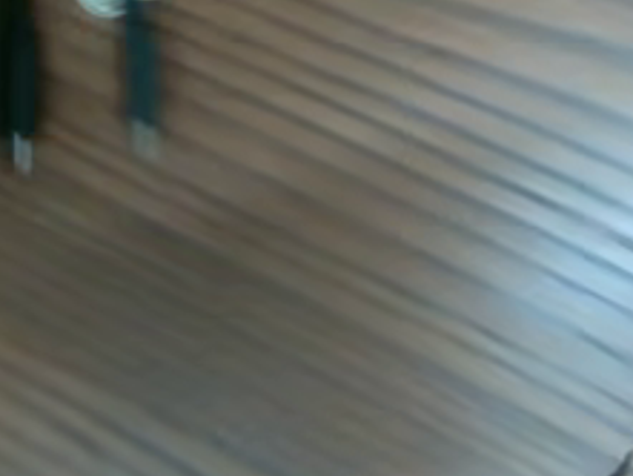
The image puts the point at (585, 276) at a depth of 20.5 centimetres.
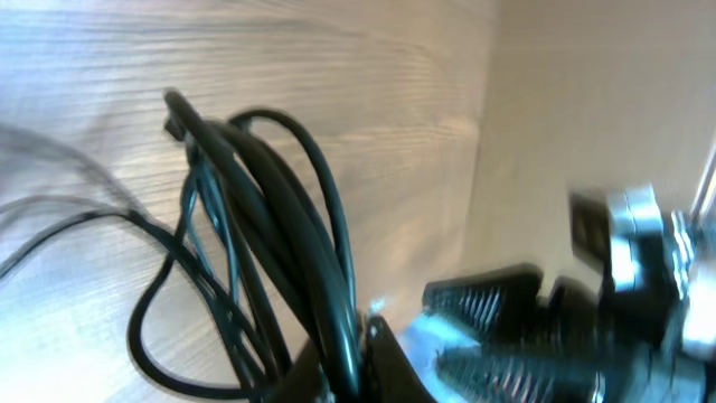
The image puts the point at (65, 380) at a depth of 26.0 centimetres.
